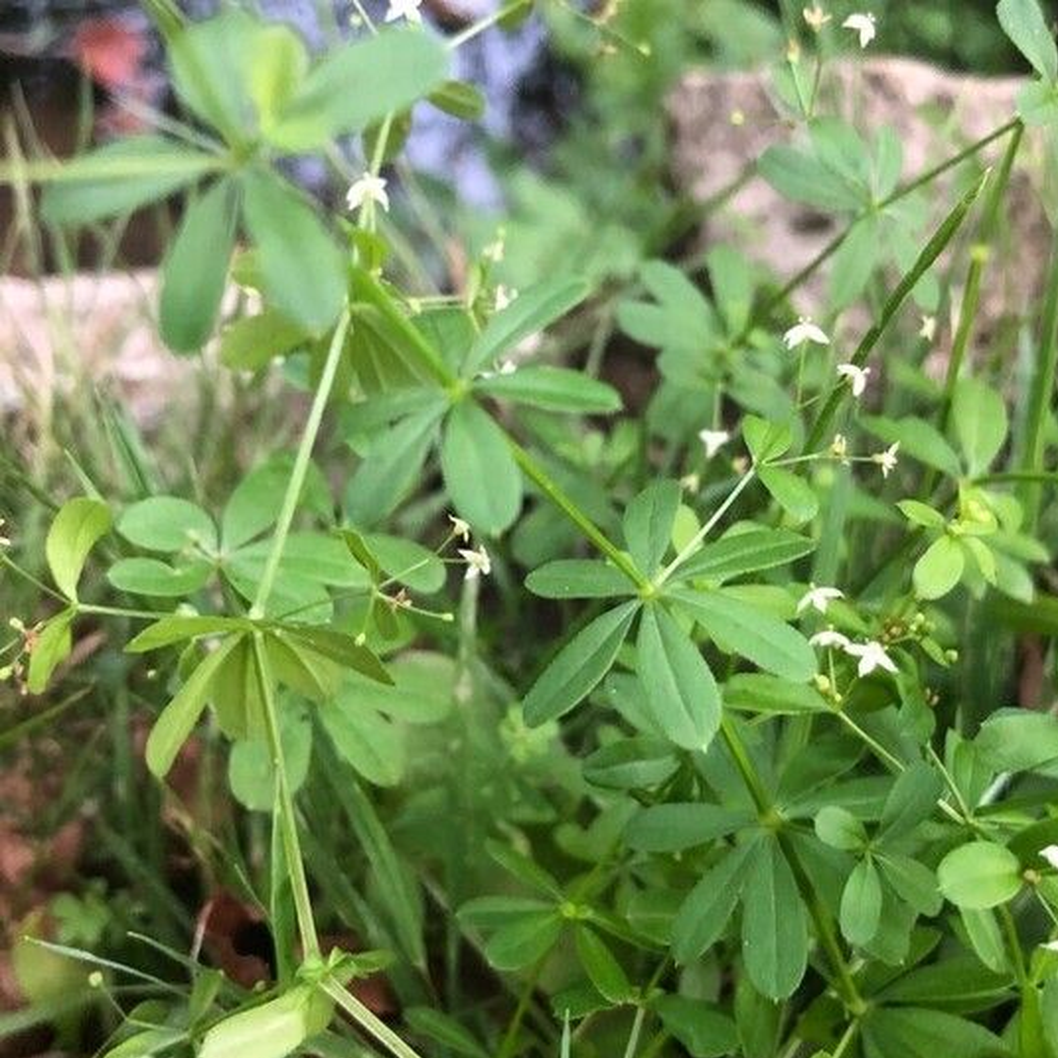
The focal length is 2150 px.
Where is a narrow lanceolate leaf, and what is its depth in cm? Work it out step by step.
Position in the image: (198, 269)
Edge pixels: (176, 352), (220, 182)
Size in pixels = √((220 − 176)² + (352 − 182)²) = 176 px
Real size ≈ 2.4 cm
Depth = focal length × real size / size in pixels = 2150 × 2.4 / 176 = 29.3 cm
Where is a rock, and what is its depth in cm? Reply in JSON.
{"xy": [928, 141], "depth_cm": 66.1}
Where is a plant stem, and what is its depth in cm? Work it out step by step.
Position in the image: (287, 800)
Edge pixels: (255, 634), (310, 954)
Size in pixels = √((310 − 255)² + (954 − 634)²) = 325 px
Real size ≈ 5.0 cm
Depth = focal length × real size / size in pixels = 2150 × 5.0 / 325 = 33.1 cm
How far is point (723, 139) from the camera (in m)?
0.691
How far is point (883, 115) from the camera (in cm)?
66.4
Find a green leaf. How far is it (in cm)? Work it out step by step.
Position in the image: (362, 87)
Edge pixels: (269, 137), (443, 42)
Size in pixels = √((443 − 269)² + (137 − 42)²) = 198 px
Real size ≈ 2.6 cm
Depth = focal length × real size / size in pixels = 2150 × 2.6 / 198 = 28.2 cm
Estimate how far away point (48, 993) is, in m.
0.445
